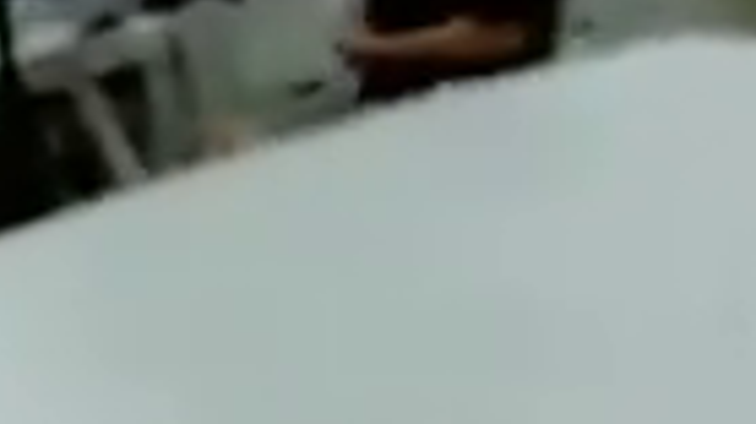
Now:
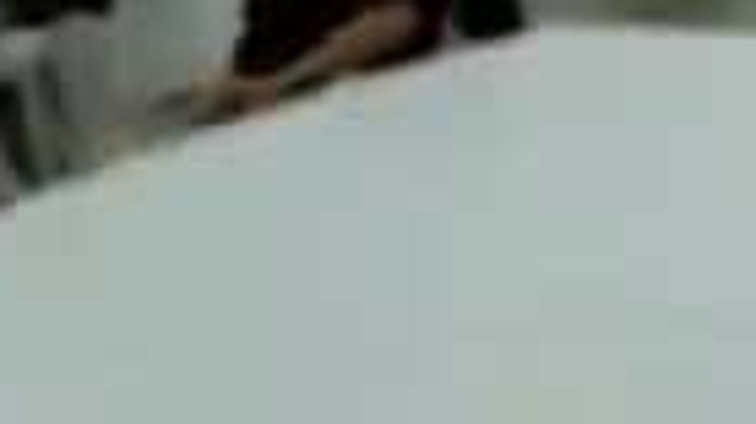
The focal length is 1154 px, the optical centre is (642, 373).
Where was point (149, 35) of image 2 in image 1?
[279, 22]
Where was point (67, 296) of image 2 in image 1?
[177, 291]
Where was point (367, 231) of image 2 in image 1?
[485, 239]
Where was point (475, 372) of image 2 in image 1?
[591, 395]
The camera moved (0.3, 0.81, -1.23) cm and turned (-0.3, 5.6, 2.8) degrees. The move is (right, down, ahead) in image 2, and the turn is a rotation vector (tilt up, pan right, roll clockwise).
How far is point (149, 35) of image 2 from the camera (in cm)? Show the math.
Match in image 1: (279, 22)
Lens distortion: too large to triangulate
Estimated depth ≈ 387.2 cm
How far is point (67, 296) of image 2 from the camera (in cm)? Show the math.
Match in image 1: (177, 291)
Lens distortion: too large to triangulate
Estimated depth ≈ 52.6 cm
